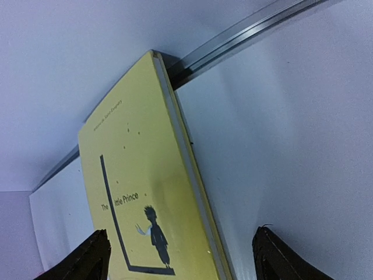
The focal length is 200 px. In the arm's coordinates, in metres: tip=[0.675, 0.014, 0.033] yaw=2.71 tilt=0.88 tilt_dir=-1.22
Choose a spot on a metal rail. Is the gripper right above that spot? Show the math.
Metal rail: at (244, 35)
Spot straight below the gripper: (199, 234)
Offset right in the image ≈ 0.029 m
Offset up in the image ≈ 0.122 m
Image right, in the arm's axes = (cos(yaw), sin(yaw)) = (cos(2.71), sin(2.71)) = (-0.908, 0.418)
Image up, in the arm's axes = (-sin(yaw), cos(yaw)) = (-0.418, -0.908)
Move = offset right × image right + offset up × image up = 0.029 × (-0.908, 0.418) + 0.122 × (-0.418, -0.908) = (-0.077, -0.099) m
Target = tip + move = (0.675, 0.014) + (-0.077, -0.099) = (0.598, -0.085) m
Length of the move = √((-0.077)² + (-0.099)²) = 0.125 m
Lined up (within 0.02 m)? 0.125 ≥ 0.02, so no
